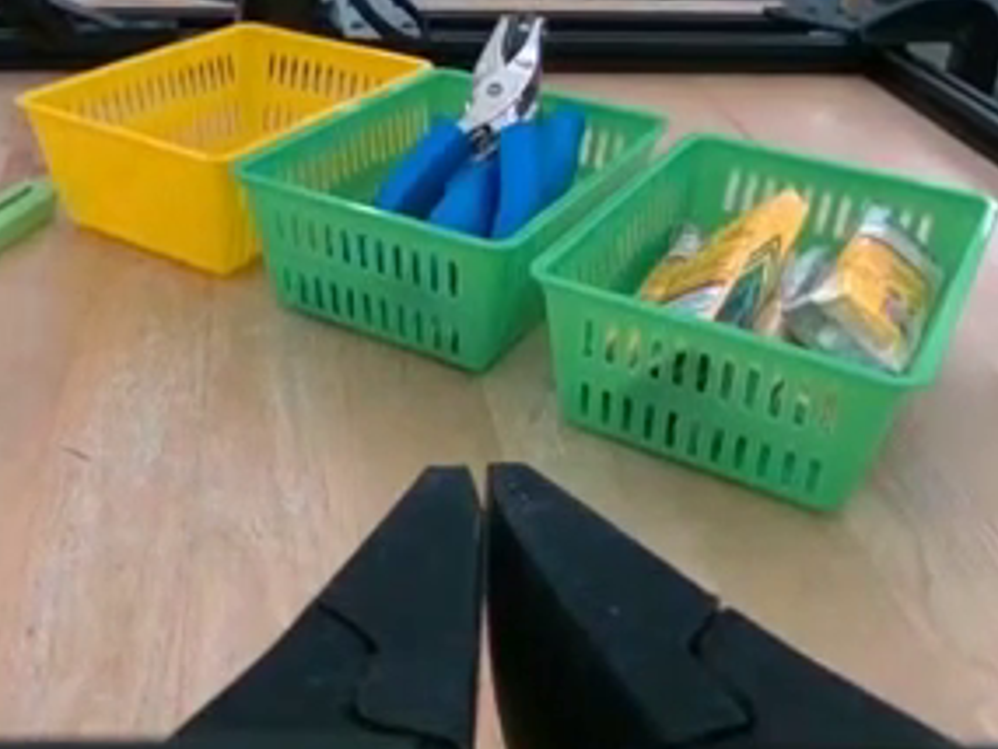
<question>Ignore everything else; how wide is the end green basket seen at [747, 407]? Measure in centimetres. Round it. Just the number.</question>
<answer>12</answer>
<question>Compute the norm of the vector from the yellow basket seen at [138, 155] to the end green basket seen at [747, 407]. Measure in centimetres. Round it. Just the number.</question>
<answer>24</answer>
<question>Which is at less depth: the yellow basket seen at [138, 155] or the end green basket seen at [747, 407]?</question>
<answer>end green basket</answer>
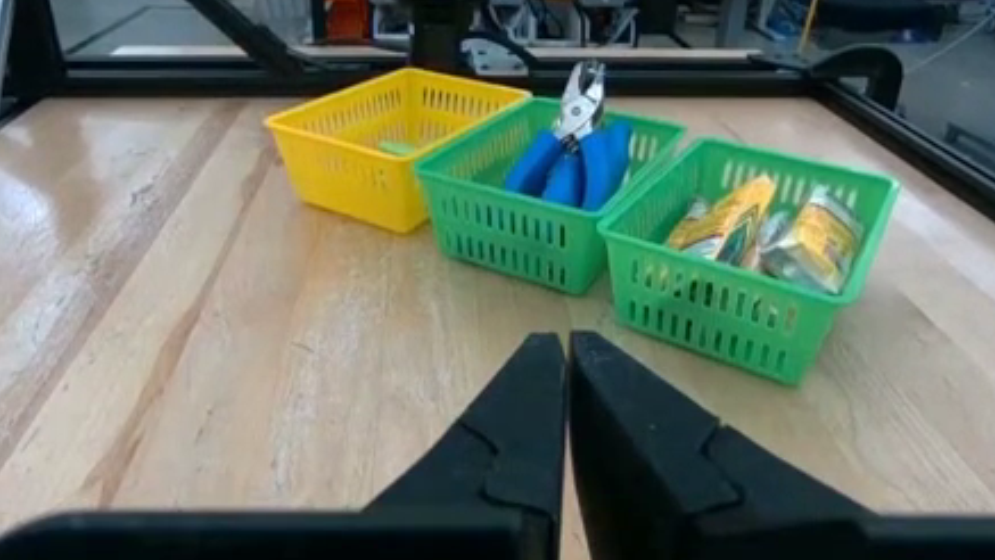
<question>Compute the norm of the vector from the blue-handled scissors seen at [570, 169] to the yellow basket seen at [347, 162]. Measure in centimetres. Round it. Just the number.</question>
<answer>13</answer>
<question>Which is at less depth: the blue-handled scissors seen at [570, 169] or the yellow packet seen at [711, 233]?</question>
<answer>yellow packet</answer>
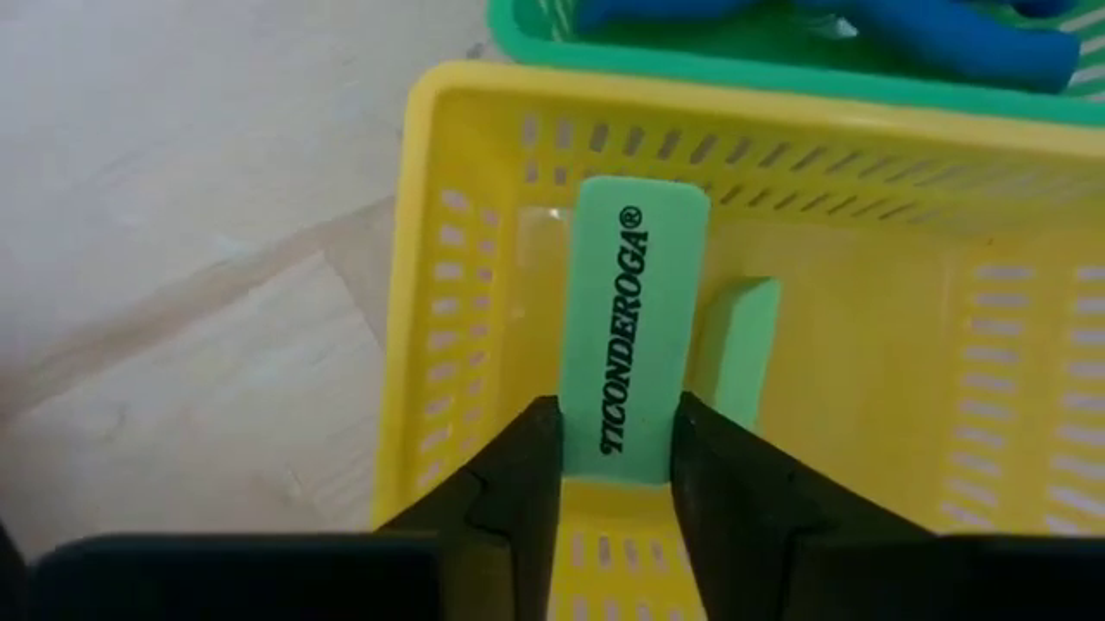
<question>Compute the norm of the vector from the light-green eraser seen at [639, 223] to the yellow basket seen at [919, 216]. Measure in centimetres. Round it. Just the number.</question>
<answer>9</answer>
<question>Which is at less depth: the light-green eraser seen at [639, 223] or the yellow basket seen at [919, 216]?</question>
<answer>light-green eraser</answer>
